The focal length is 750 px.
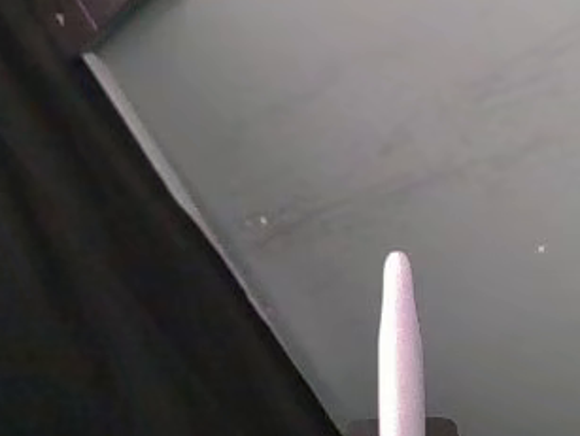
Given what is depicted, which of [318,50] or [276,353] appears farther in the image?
[276,353]

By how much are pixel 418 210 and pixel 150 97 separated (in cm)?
38.5

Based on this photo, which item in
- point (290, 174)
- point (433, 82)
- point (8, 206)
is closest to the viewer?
point (433, 82)

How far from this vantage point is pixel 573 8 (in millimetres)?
592

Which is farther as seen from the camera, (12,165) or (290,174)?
(12,165)

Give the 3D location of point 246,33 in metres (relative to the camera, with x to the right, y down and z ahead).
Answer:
(-0.047, -0.203, 0.809)

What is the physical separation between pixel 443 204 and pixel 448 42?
0.17 m

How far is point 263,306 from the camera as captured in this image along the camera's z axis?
101.7cm

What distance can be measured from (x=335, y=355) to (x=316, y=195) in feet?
0.77

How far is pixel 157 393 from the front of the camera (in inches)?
38.96

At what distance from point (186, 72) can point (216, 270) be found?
259 millimetres

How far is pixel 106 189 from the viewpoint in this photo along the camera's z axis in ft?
3.17

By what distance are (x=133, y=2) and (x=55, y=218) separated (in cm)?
28.9

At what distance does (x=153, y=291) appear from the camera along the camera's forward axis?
0.98m

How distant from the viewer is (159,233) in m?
0.97

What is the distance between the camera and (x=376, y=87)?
0.74 m

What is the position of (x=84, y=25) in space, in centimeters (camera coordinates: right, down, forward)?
(-24.7, -23.3, 90.1)

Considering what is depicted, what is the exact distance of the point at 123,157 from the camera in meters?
0.97

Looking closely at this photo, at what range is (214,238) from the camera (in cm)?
100.3

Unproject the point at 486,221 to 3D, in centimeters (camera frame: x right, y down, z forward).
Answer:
(19.9, 0.4, 74.2)

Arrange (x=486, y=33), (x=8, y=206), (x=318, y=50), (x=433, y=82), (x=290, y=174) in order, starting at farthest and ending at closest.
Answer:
(x=8, y=206) > (x=290, y=174) > (x=318, y=50) > (x=433, y=82) > (x=486, y=33)

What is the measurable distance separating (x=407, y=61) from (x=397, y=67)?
0.01m

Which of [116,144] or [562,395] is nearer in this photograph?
[562,395]
